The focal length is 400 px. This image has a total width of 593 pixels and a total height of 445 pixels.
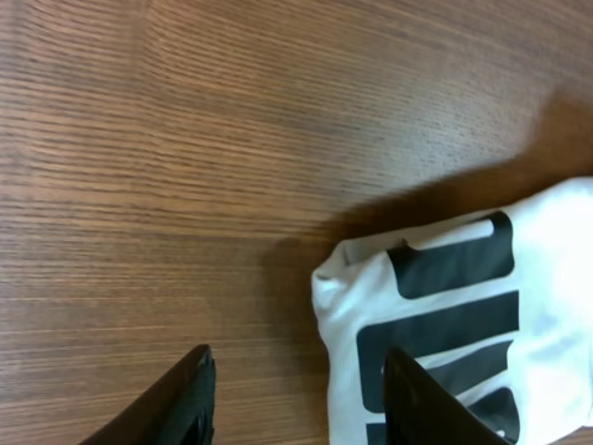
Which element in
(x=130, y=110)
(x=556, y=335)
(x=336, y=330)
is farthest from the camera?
(x=556, y=335)

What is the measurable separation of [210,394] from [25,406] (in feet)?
0.44

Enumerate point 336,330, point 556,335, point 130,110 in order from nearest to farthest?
point 130,110, point 336,330, point 556,335

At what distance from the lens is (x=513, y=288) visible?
193 mm

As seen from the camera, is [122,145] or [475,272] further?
[475,272]

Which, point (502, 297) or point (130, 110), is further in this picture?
point (502, 297)

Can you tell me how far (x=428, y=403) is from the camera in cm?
6.5

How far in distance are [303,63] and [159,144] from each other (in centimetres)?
6.8

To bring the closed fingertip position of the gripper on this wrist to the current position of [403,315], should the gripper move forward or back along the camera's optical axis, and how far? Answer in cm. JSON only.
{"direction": "forward", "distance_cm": 8.2}

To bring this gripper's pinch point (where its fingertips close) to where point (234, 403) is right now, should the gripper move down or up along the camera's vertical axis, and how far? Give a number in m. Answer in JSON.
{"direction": "down", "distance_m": 0.062}

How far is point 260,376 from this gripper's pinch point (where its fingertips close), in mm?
128

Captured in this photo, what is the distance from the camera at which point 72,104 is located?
0.14m

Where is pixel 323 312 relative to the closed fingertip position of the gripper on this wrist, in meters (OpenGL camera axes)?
(0.011, -0.006, -0.083)

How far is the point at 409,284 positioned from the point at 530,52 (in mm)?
145

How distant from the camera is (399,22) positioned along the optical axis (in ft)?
0.59

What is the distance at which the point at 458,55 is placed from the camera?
196mm

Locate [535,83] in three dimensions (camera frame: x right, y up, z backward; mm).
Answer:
(132, 77, -218)

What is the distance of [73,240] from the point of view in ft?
0.52

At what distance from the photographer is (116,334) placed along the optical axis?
177mm

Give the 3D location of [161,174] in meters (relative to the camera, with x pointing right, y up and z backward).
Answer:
(-0.055, 0.019, -0.164)

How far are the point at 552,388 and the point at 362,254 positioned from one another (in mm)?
139

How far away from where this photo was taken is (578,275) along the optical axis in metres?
0.21

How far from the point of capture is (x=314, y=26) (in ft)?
0.55

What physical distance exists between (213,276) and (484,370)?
143 millimetres

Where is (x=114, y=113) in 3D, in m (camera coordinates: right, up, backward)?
(-0.068, 0.041, -0.151)

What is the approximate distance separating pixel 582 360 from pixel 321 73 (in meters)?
0.21

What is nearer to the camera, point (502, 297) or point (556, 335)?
point (502, 297)
